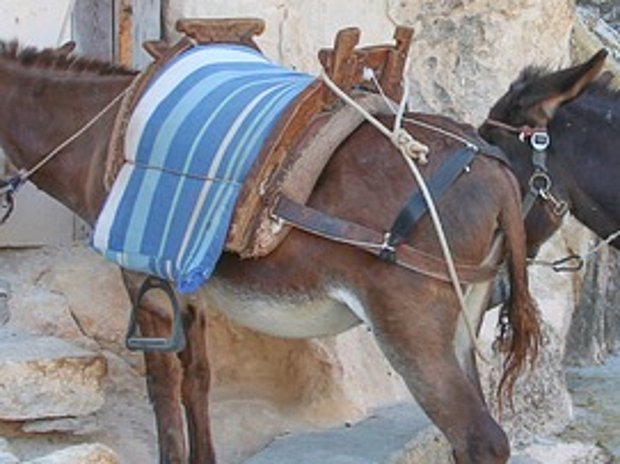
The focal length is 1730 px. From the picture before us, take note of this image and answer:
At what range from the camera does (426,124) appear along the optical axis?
5182mm

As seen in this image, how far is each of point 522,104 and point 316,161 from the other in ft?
3.09

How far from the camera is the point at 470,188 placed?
5.00 m

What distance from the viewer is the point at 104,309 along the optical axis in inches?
252

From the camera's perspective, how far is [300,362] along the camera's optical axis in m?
6.61

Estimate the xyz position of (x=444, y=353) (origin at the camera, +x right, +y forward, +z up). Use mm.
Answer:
(385, 4934, -347)

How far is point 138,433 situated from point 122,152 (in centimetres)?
135

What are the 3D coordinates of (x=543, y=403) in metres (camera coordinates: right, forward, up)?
(0.97, 7.11, -0.71)

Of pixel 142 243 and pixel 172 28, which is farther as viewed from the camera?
pixel 172 28

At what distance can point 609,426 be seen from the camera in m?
7.24

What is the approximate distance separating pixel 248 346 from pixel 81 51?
1.37 meters

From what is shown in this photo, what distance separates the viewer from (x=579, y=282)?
797 cm

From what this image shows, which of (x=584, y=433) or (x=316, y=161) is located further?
(x=584, y=433)

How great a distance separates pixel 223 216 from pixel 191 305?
87cm

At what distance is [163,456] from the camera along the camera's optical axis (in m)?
5.83

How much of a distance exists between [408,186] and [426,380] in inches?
22.0

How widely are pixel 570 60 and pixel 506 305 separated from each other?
3764 mm

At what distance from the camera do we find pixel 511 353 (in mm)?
5231

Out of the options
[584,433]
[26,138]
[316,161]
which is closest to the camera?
[316,161]

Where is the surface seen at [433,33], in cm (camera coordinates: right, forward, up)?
(50, 702, 81)

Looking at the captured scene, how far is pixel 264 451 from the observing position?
5.99 meters

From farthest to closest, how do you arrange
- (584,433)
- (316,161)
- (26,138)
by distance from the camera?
(584,433) > (26,138) > (316,161)

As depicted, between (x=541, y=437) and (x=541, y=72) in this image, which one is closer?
(x=541, y=72)
